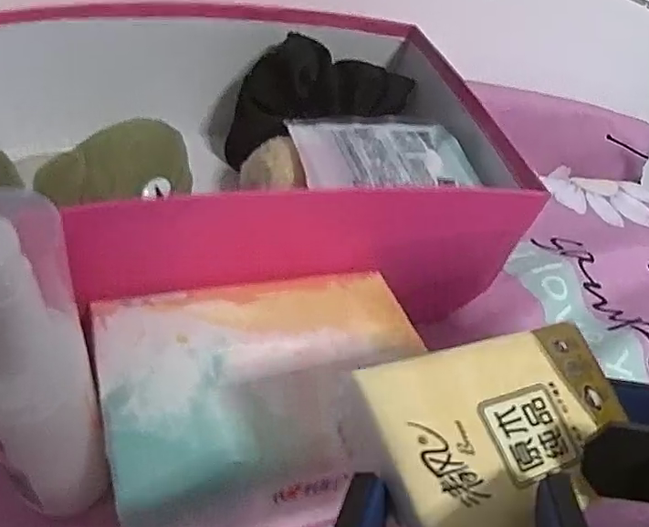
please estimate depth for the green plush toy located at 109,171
Roughly 24.9 cm.
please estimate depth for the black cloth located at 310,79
Roughly 32.2 cm.
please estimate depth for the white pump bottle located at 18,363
Roughly 14.0 cm.
